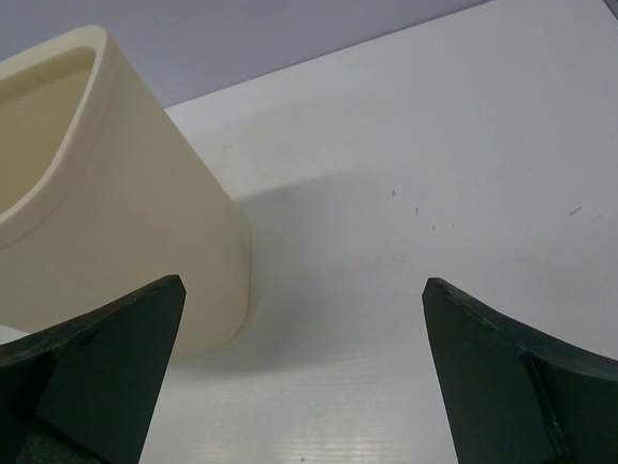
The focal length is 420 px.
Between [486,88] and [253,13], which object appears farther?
[253,13]

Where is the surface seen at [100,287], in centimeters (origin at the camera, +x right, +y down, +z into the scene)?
(-15.3, 4.0, 30.9)

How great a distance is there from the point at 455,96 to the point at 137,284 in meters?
0.418

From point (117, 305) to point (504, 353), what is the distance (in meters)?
0.096

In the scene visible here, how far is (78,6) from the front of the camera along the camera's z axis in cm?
59.4

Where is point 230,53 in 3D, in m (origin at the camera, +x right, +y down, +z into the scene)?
(-0.123, -0.279, 0.658)

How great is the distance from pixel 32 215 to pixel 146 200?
0.091 meters

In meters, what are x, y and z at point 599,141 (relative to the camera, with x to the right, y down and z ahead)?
(0.291, -0.091, 0.412)

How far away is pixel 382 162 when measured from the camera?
19.70 inches

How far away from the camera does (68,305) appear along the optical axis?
1.047 ft

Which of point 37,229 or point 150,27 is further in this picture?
point 150,27

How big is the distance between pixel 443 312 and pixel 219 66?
25.65 inches

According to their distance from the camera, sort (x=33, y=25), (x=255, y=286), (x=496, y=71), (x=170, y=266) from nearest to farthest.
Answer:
(x=170, y=266), (x=255, y=286), (x=496, y=71), (x=33, y=25)

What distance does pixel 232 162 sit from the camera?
0.595m

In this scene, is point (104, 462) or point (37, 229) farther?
point (37, 229)

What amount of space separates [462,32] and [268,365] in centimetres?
49.7

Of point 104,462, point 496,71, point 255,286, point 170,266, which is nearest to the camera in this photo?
point 104,462

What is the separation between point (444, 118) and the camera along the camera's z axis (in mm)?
500

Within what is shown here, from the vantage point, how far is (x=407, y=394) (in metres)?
0.358

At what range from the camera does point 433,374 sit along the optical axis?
14.10 inches

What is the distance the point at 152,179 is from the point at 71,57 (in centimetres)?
13.0

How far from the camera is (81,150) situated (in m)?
0.263

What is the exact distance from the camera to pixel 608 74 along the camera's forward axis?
44.8cm
